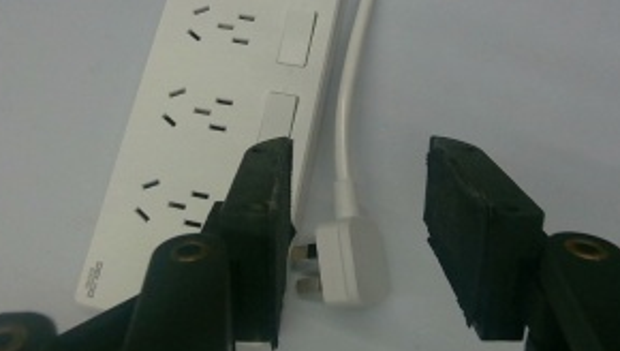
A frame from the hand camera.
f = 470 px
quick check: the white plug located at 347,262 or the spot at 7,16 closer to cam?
The white plug located at 347,262 is closer to the camera.
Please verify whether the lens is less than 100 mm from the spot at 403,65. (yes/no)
no
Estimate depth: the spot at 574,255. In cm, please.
Roughly 6.9 cm from the viewpoint.
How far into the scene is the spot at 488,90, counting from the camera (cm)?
Maybe 22.8 cm.
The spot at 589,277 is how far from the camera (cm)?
Roughly 6.5 cm.
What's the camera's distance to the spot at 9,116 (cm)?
Approximately 24.8 cm.
